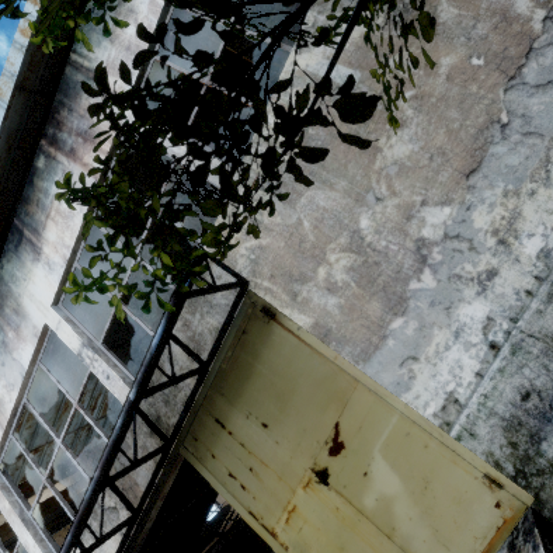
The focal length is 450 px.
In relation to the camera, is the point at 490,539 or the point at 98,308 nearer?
the point at 490,539

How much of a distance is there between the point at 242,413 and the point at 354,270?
2.68 m

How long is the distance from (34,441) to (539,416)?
13.9 metres

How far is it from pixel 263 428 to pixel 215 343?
1335mm

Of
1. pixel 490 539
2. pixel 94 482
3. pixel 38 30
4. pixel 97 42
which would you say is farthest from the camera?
pixel 97 42

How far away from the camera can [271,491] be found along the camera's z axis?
6.61 meters

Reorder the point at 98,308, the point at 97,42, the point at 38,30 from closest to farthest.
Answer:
the point at 38,30 < the point at 97,42 < the point at 98,308

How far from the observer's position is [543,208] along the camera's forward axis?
181 inches

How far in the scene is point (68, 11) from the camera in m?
3.77

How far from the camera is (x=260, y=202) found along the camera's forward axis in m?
4.05

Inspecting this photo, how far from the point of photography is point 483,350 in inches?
200

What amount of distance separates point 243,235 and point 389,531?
4.06 metres

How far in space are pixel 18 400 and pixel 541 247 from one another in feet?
32.0

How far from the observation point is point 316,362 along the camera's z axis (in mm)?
6062

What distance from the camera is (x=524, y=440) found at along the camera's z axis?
4.99 m

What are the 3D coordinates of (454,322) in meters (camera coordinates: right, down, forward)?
(2.00, 0.48, 5.18)

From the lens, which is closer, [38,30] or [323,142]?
[38,30]

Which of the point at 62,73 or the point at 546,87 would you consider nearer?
the point at 546,87

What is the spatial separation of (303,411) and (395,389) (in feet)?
4.24

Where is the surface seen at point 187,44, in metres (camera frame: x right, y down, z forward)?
(-2.12, -5.53, 9.96)

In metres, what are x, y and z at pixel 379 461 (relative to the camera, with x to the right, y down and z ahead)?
(1.24, 2.16, 5.79)

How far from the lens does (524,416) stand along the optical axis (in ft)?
16.3

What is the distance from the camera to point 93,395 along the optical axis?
50.0 ft
